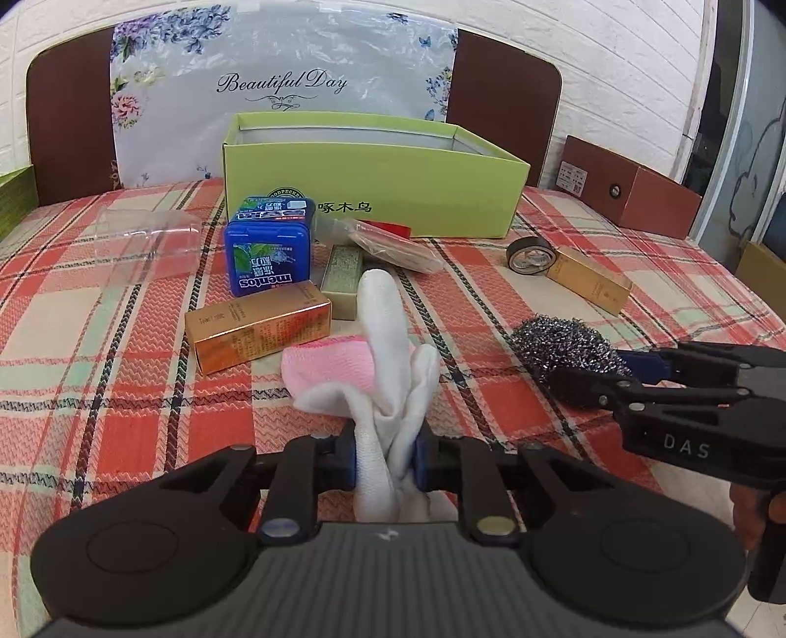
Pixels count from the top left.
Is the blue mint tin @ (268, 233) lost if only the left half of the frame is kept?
no
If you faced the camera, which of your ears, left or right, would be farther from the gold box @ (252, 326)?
left
